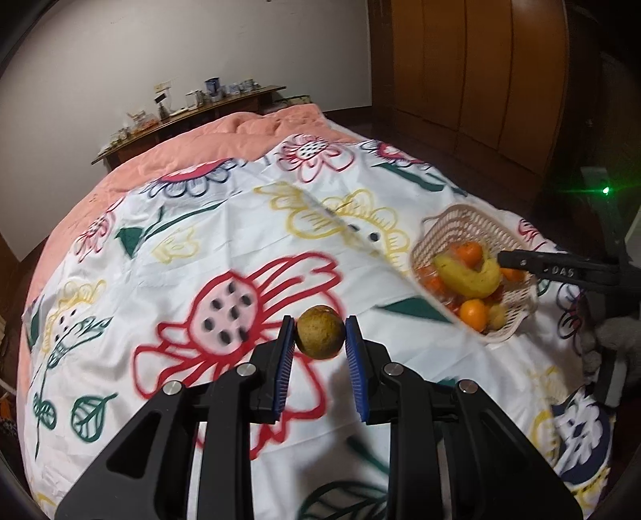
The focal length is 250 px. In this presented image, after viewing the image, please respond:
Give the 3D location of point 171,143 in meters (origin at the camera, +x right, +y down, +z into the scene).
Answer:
(-0.572, -0.468, 0.759)

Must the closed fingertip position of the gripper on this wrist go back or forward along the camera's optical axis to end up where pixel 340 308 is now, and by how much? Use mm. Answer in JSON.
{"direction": "forward", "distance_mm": 57}

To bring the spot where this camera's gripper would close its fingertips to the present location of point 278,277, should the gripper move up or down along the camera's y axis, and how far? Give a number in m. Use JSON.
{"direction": "up", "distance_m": 0.022}

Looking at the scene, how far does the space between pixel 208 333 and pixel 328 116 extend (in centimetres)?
330.0

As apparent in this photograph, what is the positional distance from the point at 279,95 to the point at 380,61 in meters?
1.416

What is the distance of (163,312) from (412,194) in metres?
0.424

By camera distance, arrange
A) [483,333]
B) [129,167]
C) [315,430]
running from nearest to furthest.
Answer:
[315,430] → [483,333] → [129,167]

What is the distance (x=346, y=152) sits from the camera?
49.8 cm

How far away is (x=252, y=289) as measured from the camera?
0.214 meters

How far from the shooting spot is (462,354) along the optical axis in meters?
0.145

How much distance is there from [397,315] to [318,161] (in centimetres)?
41.4

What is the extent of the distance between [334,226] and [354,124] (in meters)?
3.387

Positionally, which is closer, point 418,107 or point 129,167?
point 129,167

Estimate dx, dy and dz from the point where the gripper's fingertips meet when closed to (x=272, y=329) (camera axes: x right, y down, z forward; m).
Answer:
(-0.036, 0.018, 0.059)

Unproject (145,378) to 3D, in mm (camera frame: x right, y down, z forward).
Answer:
(-143, 96, 151)

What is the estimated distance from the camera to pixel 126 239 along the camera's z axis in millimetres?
359

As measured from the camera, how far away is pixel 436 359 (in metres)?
0.143

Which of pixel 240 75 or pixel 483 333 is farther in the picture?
pixel 240 75

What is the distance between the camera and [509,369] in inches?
5.44

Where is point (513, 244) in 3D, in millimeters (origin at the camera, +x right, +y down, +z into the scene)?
(271, -27, 262)

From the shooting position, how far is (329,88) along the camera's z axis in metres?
2.555

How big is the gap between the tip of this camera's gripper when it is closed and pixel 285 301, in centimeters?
7.6

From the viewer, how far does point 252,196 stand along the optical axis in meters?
0.315

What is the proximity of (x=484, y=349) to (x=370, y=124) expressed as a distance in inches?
143.23

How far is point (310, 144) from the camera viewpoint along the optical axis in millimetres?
536

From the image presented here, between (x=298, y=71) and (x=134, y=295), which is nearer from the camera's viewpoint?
(x=134, y=295)

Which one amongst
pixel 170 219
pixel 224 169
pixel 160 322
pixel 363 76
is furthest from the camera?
pixel 363 76
